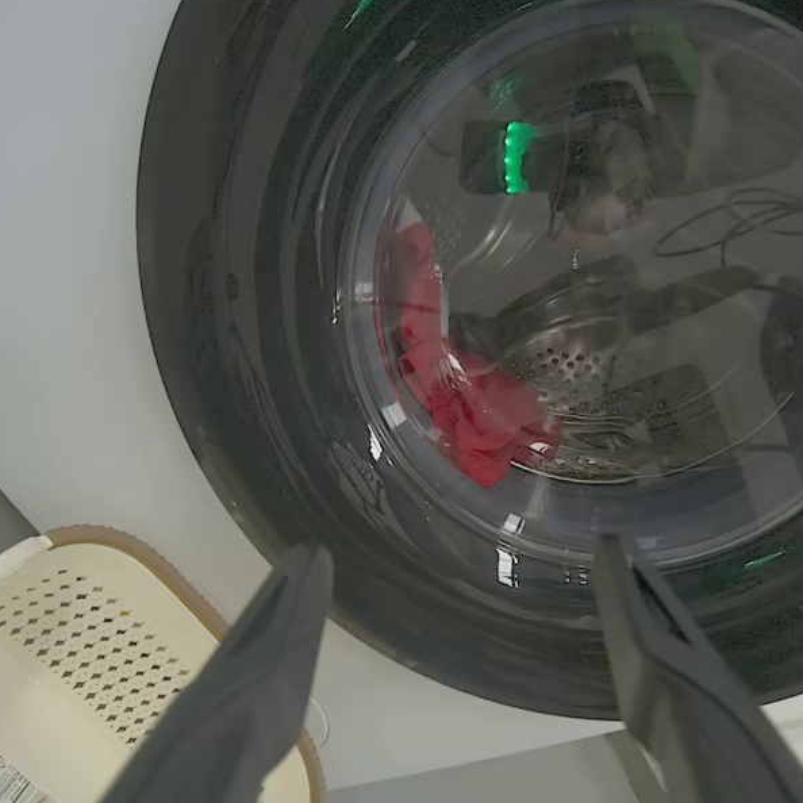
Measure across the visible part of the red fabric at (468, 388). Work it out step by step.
Actual size ≈ 13.6 cm
Opposite edges: (394, 278), (516, 460)
Size in the image = sqrt((516 - 394)^2 + (460 - 278)^2) = 219 px
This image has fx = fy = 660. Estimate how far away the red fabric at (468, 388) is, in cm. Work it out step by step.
Distance = focal length * actual size / size in the image = 660 * 13.6 / 219 = 41.0 cm
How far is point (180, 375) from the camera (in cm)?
34.3
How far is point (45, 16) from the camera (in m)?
0.30
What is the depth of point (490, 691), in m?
0.40
